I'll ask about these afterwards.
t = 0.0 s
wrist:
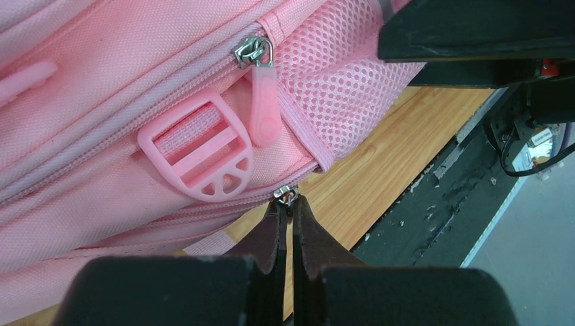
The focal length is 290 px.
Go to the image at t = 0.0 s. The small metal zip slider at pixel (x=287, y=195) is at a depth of 5 inches.
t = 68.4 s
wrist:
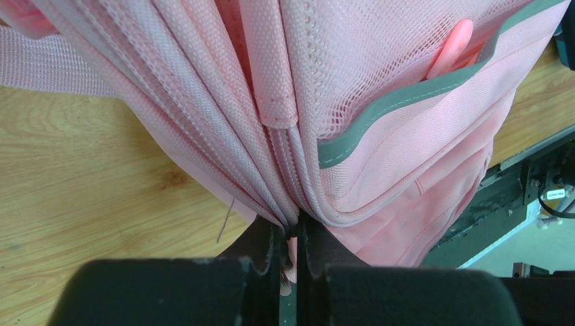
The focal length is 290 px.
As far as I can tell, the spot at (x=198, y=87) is 3 inches from the camera.
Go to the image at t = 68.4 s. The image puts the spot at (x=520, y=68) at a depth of 7 inches.
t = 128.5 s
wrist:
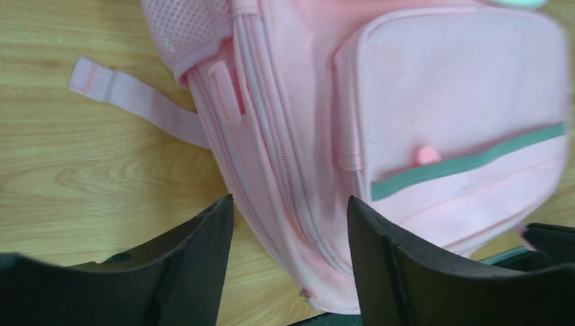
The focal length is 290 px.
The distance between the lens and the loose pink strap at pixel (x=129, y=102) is 9 inches.
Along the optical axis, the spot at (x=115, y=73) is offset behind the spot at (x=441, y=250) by 6 inches.
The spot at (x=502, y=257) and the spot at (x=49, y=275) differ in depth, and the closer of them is the spot at (x=49, y=275).
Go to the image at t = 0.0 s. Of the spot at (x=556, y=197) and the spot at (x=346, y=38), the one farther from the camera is the spot at (x=556, y=197).
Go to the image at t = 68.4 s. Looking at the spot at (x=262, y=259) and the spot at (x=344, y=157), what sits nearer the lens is the spot at (x=262, y=259).
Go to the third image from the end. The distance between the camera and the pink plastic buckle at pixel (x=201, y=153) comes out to 4 inches.
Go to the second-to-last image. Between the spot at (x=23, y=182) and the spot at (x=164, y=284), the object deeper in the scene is the spot at (x=23, y=182).
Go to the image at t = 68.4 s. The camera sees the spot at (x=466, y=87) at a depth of 6 inches.
